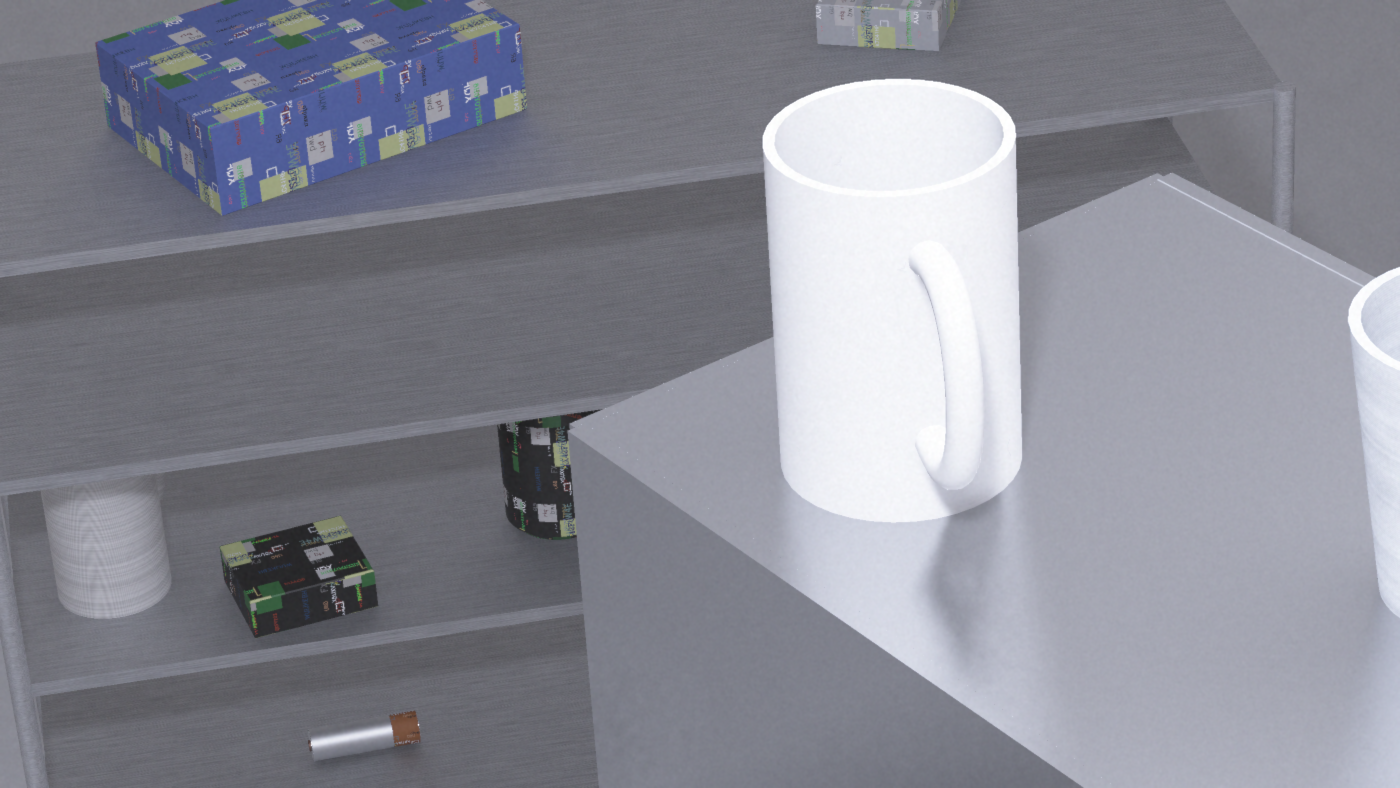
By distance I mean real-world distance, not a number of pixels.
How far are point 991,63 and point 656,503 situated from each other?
136.7 cm

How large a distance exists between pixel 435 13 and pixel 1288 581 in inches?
56.12

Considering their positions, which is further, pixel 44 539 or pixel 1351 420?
pixel 44 539

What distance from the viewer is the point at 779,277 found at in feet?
3.558

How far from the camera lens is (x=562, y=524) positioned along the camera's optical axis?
255.0 centimetres

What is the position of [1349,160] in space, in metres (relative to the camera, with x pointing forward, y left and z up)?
(3.861, -0.616, 0.222)

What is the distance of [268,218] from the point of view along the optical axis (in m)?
2.341

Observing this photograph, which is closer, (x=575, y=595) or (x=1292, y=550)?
(x=1292, y=550)

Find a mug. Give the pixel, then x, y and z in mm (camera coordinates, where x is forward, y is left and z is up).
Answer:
(895, 298), at (1064, -51, 25)

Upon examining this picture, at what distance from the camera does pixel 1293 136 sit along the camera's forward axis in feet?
7.941

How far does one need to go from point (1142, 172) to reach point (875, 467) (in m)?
1.565

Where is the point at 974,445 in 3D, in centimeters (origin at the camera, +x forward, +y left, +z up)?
(104.9, -7.1, -1.3)

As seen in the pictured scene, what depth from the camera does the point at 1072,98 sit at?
2.411m

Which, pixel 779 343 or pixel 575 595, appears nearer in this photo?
pixel 779 343

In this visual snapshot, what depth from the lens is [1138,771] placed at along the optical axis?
39.30 inches

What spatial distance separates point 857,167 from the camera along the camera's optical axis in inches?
43.90

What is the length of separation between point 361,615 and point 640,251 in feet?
0.964

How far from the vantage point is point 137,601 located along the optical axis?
251.6 centimetres
